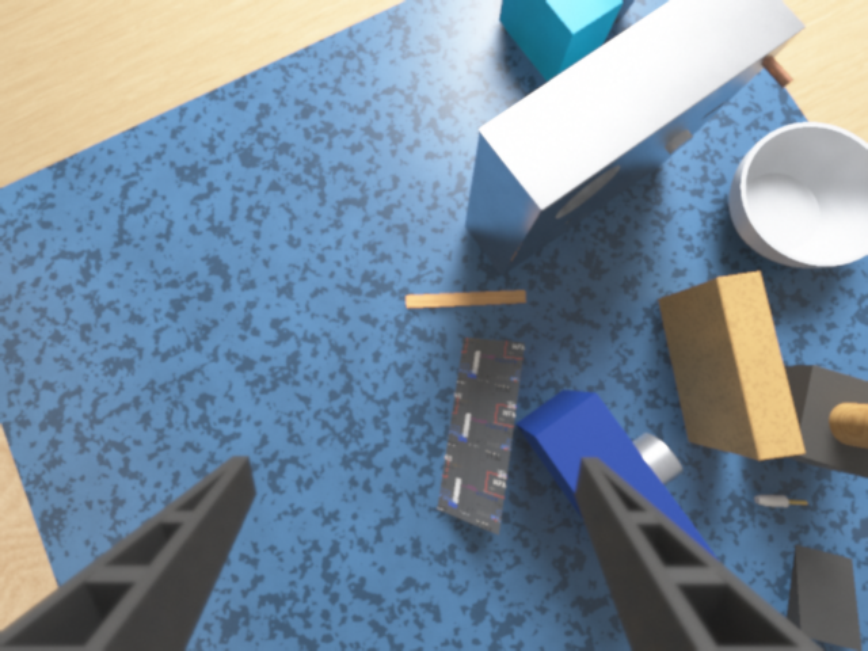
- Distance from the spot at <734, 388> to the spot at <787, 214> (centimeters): 20.7
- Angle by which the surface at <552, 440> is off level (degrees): 0
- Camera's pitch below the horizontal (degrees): 83
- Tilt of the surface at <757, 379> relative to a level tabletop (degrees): 0
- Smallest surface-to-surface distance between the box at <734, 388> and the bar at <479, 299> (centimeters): 12.2
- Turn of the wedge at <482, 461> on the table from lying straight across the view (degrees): 81
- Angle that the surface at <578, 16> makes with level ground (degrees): 0
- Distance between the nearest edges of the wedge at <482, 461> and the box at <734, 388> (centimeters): 13.5
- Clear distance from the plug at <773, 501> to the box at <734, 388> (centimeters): 5.3
